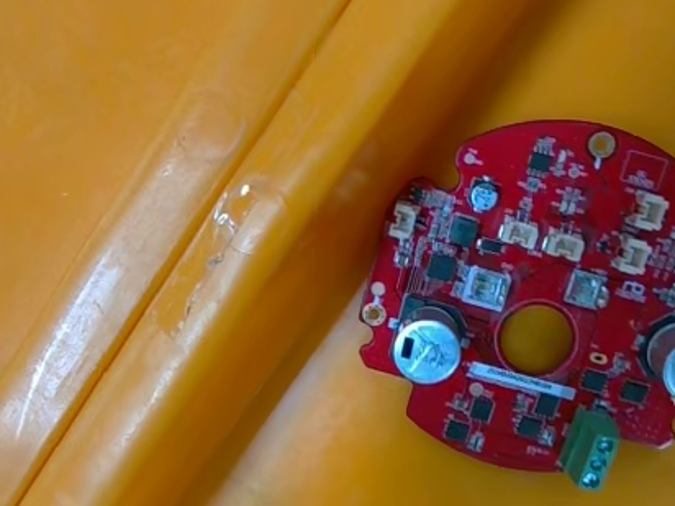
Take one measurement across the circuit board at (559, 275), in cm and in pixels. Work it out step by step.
Real size ≈ 9.0 cm
Edge pixels: (474, 454), (628, 132)
Size in the image = √((628 − 474)² + (454 − 132)²) = 357 px
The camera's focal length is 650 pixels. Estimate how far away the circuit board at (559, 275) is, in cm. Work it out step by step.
Distance from the camera = focal length × real size / size in the image = 650 × 9.0 / 357 = 16.4 cm
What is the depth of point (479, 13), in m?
0.12
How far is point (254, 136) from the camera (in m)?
0.11
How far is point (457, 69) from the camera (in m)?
0.14
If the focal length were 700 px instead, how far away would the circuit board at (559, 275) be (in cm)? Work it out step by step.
Distance from the camera = focal length × real size / size in the image = 700 × 9.0 / 357 = 17.6 cm
